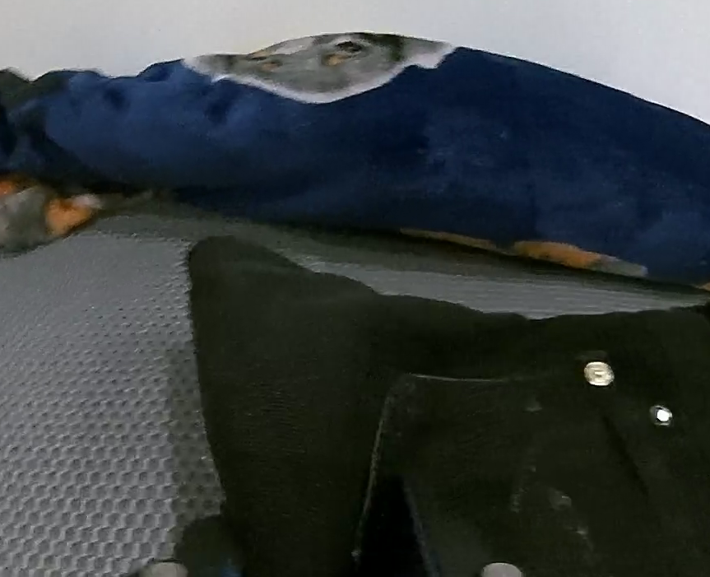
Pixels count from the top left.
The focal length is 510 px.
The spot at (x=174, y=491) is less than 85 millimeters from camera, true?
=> no
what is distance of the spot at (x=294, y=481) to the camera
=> 123 millimeters
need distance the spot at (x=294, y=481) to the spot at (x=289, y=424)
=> 17 millimeters
